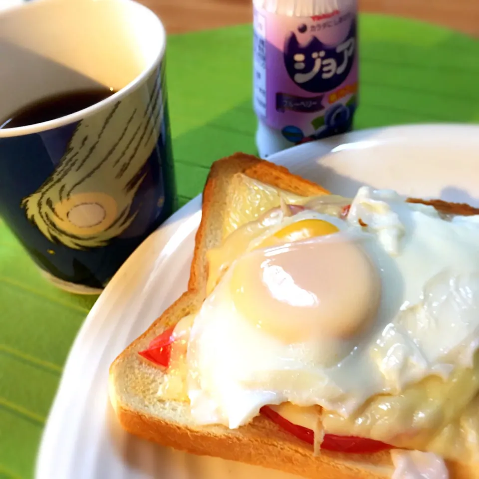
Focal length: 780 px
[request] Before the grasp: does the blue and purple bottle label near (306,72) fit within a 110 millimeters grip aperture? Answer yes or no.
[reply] Yes
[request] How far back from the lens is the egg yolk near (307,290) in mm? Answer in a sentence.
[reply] Its depth is about 239 millimeters.
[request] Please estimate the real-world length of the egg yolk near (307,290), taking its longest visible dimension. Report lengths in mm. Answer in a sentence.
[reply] It comes to about 46 millimeters.
